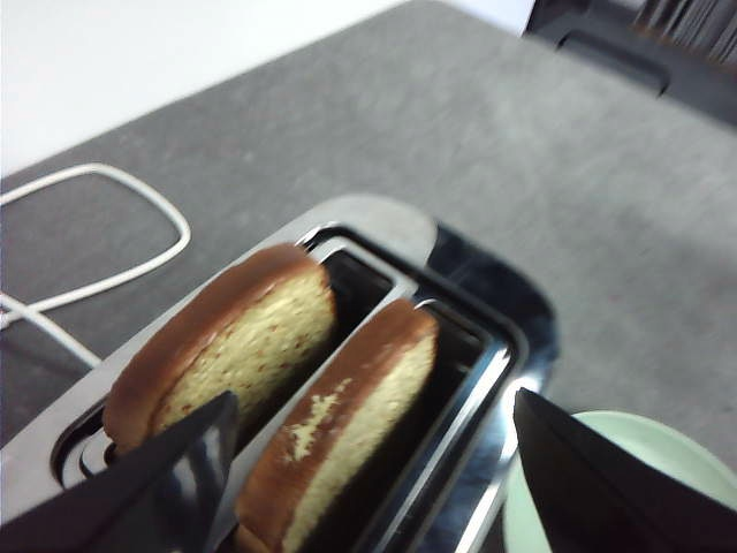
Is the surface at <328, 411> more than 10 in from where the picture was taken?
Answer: no
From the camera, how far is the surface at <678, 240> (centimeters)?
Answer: 61.5 cm
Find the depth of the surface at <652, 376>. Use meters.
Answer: 0.481 m
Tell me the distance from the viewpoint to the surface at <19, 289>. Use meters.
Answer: 0.441 m
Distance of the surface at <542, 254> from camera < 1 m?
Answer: yes
